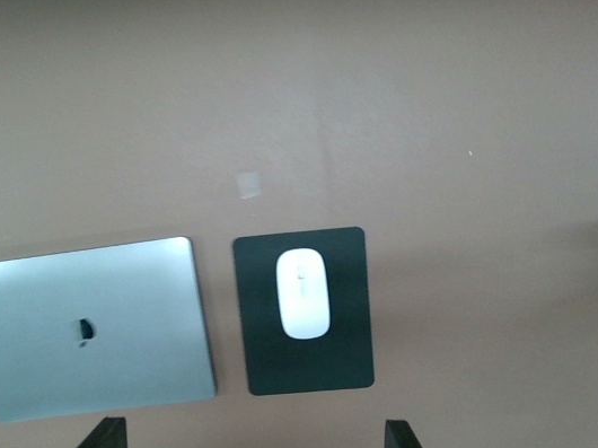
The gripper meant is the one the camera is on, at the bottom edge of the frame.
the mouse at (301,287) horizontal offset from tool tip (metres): 0.03 right
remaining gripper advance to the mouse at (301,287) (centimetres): 38
